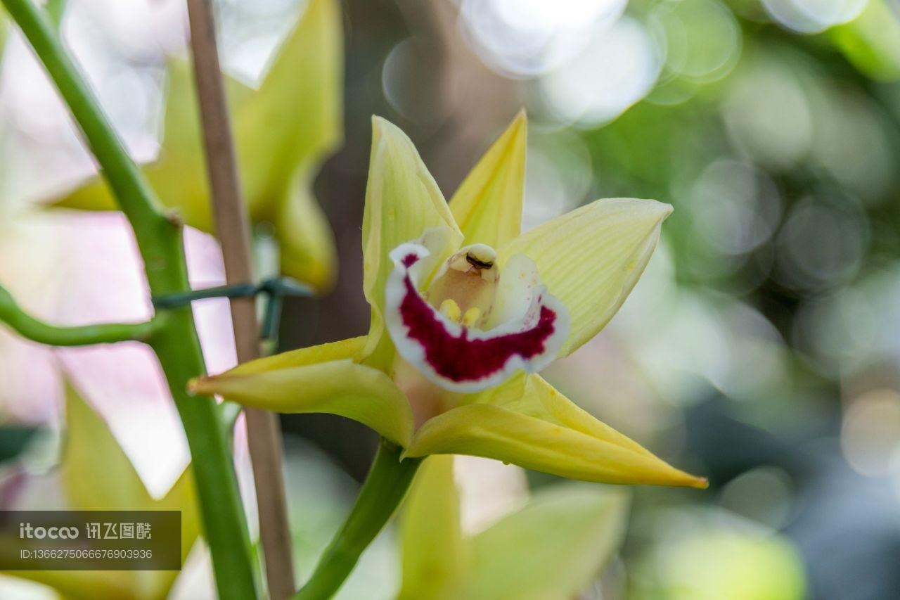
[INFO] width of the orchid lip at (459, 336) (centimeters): 3
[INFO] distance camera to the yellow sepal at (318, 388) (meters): 0.18
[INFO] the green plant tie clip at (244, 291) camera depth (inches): 9
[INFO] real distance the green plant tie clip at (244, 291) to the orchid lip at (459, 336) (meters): 0.05
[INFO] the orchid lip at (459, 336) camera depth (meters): 0.19
